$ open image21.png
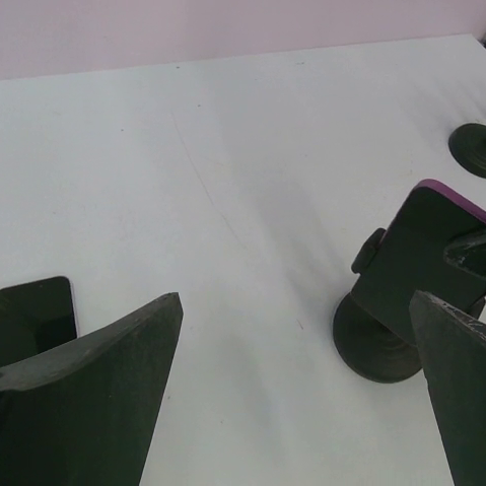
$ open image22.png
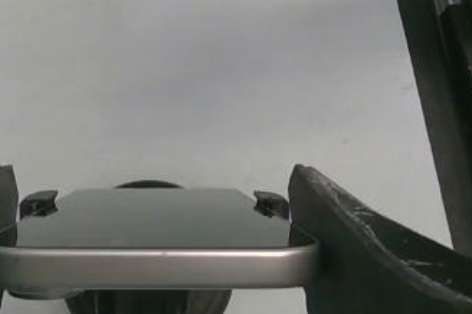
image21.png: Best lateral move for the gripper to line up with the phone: left.
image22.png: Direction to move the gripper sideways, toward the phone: left.
